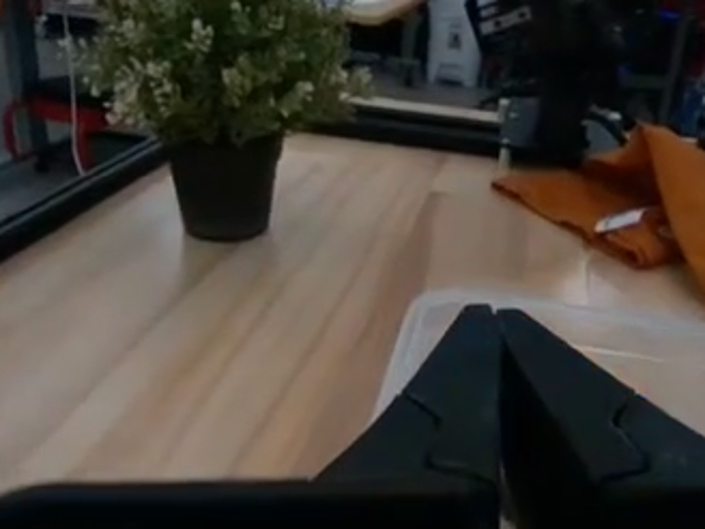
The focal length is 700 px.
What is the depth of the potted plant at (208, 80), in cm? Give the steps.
Physical span ≈ 14.2 cm
Edge pixels: (140, 128), (324, 1)
Apparent span = sqrt((324 - 140)^2 + (128 - 1)^2) = 224 px
Distance = focal length * physical span / apparent span = 700 * 14.2 / 224 = 44.4 cm
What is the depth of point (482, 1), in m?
0.567
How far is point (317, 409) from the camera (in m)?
0.359
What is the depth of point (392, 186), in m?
0.651
